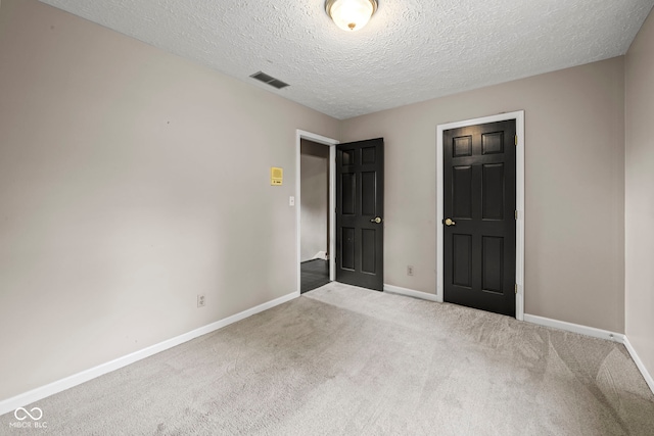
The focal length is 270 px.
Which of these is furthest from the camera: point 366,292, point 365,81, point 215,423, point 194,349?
point 366,292

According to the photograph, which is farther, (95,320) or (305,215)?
(305,215)

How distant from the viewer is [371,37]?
83.9 inches

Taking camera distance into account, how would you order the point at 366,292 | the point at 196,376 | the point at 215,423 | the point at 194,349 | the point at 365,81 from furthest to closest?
the point at 366,292 > the point at 365,81 > the point at 194,349 > the point at 196,376 > the point at 215,423

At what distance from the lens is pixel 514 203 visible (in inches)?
115

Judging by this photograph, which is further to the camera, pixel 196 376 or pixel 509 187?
pixel 509 187

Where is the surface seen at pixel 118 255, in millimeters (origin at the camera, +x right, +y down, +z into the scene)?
(-1597, 289, 2094)

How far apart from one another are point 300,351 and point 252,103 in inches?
101

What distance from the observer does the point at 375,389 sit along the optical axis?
71.9 inches

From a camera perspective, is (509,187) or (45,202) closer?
(45,202)

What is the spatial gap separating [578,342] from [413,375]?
1663 mm

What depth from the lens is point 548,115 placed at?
273cm

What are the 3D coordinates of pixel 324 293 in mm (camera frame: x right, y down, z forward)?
(-35, 1043, 3779)

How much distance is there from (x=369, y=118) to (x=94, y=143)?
126 inches

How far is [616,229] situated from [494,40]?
198 centimetres

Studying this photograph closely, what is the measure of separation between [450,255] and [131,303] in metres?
3.29

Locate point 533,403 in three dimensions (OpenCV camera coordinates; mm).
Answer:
(1270, 1142, 1683)

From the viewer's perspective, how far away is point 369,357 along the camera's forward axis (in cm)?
221

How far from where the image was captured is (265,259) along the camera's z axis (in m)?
3.24

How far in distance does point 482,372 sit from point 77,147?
330cm

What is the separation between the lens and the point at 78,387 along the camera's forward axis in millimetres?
1877

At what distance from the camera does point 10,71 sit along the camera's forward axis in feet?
5.45

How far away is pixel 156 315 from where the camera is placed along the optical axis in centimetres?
231
